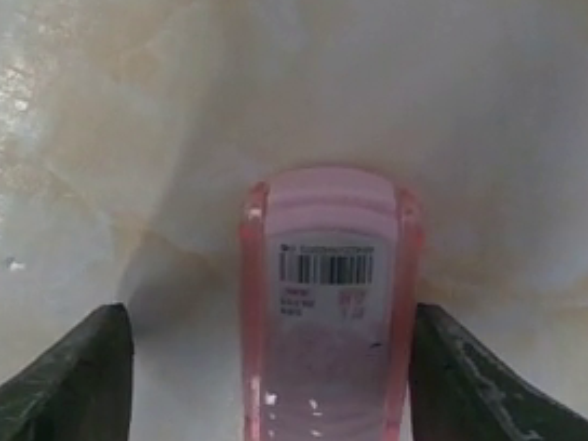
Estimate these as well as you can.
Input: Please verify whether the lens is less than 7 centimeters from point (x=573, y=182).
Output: No.
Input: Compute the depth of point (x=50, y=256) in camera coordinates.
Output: 15.0 centimeters.
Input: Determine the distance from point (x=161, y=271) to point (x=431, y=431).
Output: 5.2 centimeters.
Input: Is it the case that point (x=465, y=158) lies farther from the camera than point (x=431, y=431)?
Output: Yes.
